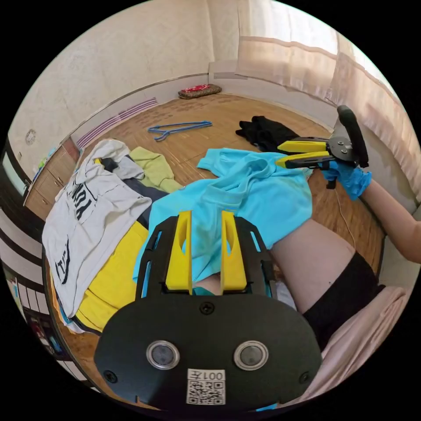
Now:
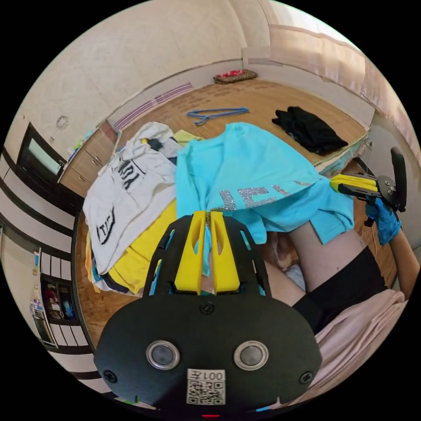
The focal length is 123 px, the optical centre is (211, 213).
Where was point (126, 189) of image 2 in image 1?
[78, 219]
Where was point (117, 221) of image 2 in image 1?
[72, 259]
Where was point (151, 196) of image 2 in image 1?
[102, 227]
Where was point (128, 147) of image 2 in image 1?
[82, 168]
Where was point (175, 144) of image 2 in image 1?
[131, 162]
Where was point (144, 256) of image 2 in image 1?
[104, 300]
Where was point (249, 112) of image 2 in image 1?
[211, 125]
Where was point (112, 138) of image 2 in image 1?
[75, 157]
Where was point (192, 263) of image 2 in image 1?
moved
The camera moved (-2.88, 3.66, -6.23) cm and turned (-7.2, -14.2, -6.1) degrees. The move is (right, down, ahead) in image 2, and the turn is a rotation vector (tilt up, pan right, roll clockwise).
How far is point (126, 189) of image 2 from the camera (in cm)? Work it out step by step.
Match in image 1: (78, 219)
Lens distortion: too large to triangulate
Depth ≈ 47.4 cm
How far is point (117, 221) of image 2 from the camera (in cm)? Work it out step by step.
Match in image 1: (72, 259)
Lens distortion: too large to triangulate
Depth ≈ 41.8 cm
